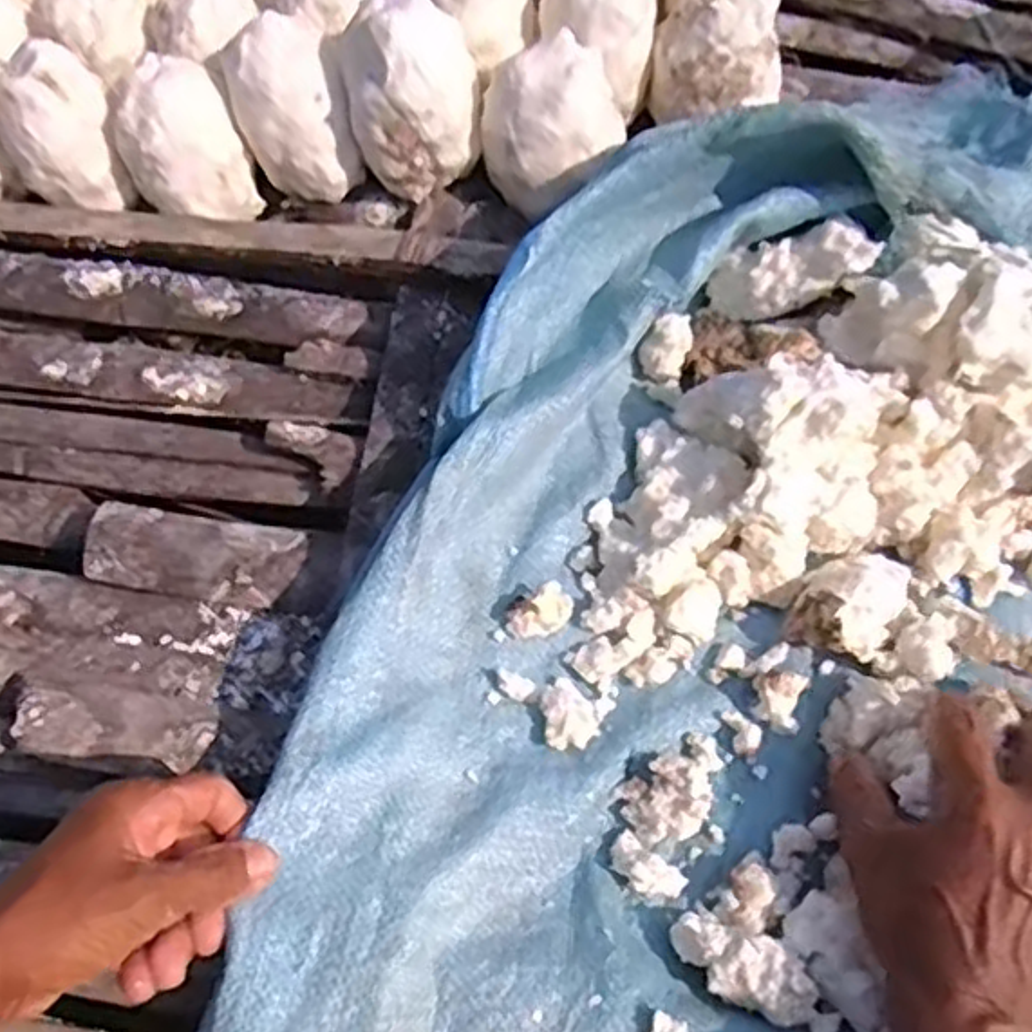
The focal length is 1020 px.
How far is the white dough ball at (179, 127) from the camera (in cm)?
65.8
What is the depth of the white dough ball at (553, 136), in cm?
62.7
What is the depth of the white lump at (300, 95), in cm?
64.8
